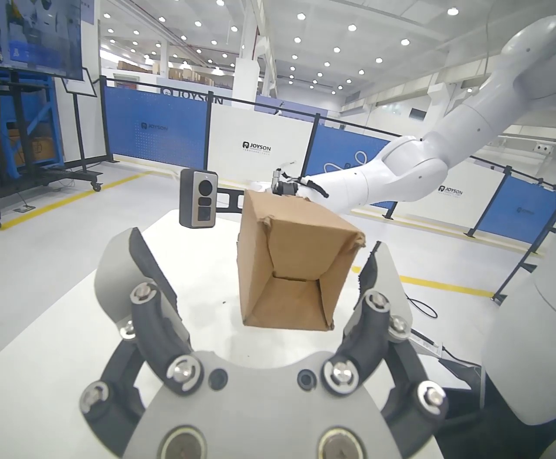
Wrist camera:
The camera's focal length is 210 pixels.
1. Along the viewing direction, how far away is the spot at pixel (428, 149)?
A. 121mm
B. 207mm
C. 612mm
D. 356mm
D
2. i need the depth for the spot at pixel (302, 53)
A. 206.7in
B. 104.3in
A
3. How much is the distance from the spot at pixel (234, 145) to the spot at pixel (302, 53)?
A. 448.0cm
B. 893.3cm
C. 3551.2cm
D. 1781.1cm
A
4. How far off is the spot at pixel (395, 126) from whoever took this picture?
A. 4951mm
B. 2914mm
A
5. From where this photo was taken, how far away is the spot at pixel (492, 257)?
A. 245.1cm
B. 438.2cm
A
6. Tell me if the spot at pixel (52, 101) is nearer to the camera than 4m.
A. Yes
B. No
A
